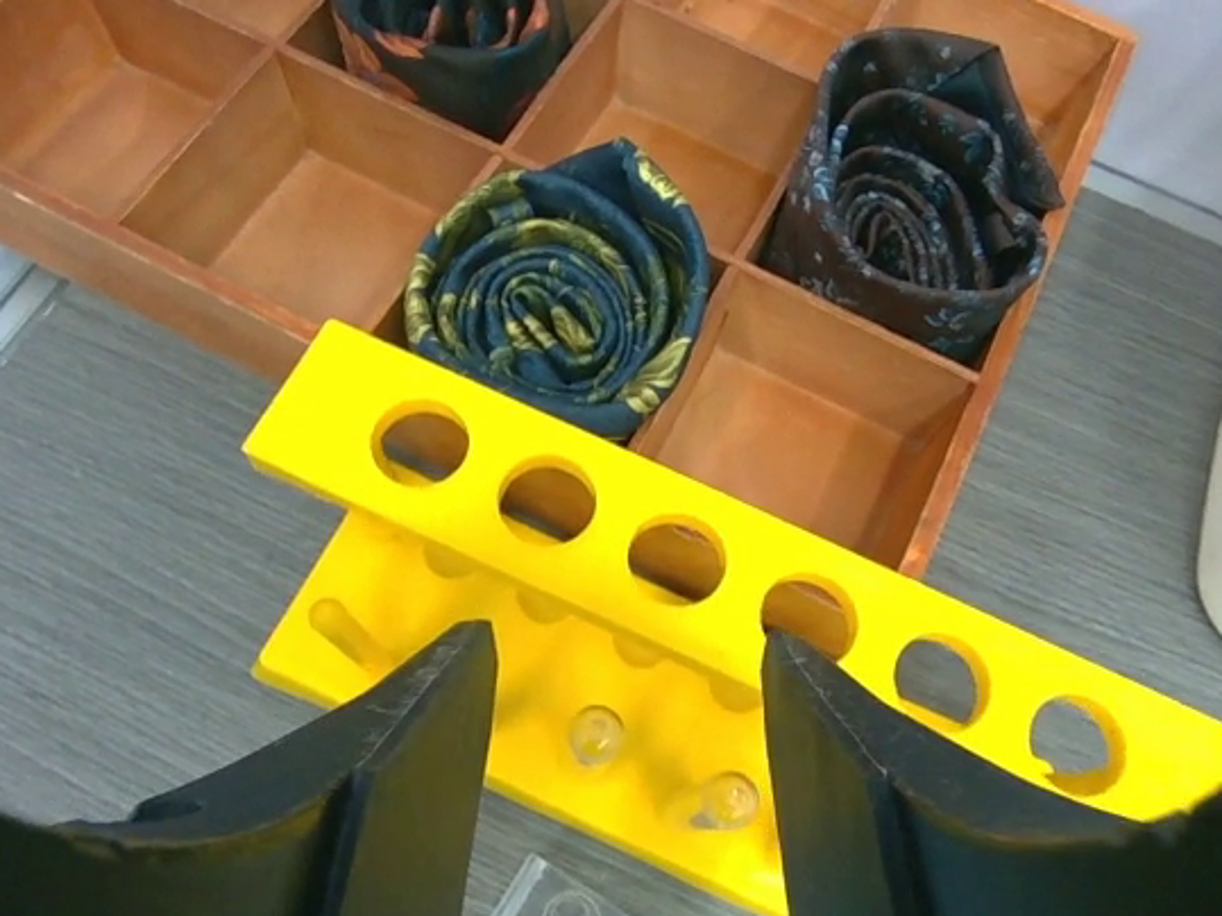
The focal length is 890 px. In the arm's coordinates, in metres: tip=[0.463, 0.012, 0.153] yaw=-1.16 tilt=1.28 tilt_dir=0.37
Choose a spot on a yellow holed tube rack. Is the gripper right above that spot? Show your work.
Yellow holed tube rack: at (629, 586)
Going straight down, the gripper lands at: (579, 756)
Offset right in the picture ≈ 0.005 m
Offset up in the picture ≈ 0.024 m
Picture right, in the arm's axes = (cos(yaw), sin(yaw)) = (cos(-1.16), sin(-1.16)) = (0.399, -0.917)
Picture up, in the arm's axes = (-sin(yaw), cos(yaw)) = (0.917, 0.399)
Move = offset right × picture right + offset up × picture up = 0.005 × (0.399, -0.917) + 0.024 × (0.917, 0.399) = (0.024, 0.005) m
Target = tip + move = (0.463, 0.012) + (0.024, 0.005) = (0.487, 0.017) m
Distance to move = √(0.024² + 0.005²) = 0.025 m
Lined up (within 0.02 m)? 0.025 ≥ 0.02, so no
